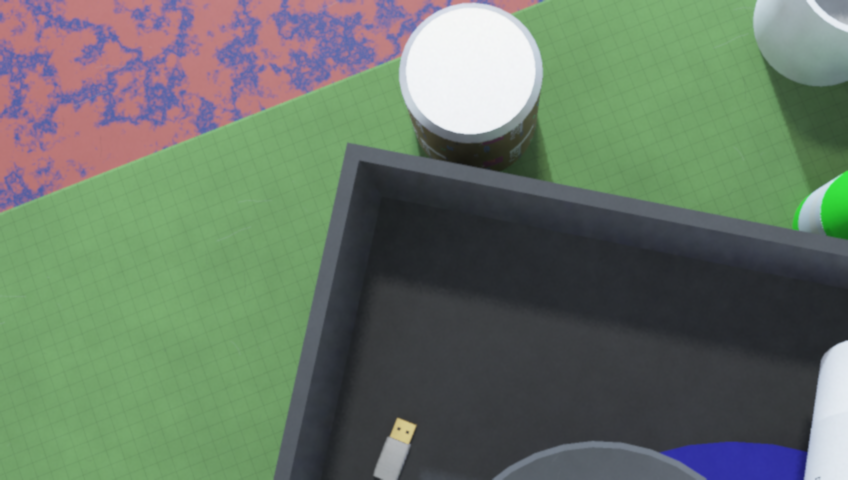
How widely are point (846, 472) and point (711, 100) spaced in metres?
0.250

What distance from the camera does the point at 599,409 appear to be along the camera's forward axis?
70.3 centimetres

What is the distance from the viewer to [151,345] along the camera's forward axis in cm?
72.8

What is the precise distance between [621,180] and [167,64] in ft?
3.512

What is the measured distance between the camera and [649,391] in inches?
27.66

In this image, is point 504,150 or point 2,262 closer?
point 504,150

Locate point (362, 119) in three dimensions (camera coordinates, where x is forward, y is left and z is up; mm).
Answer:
(737, 37, 73)

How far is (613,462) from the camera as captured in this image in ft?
2.017

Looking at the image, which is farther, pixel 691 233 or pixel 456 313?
pixel 456 313

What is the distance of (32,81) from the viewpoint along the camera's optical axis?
167.2 centimetres

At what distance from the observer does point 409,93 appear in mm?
624

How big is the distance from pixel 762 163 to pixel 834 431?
0.192 meters

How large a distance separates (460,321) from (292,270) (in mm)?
106

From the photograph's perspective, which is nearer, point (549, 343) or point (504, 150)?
point (504, 150)

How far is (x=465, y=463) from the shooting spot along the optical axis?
70.4 centimetres

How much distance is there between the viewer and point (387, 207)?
0.725 meters

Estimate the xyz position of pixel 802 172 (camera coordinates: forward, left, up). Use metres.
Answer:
(0.716, -0.223, 0.040)
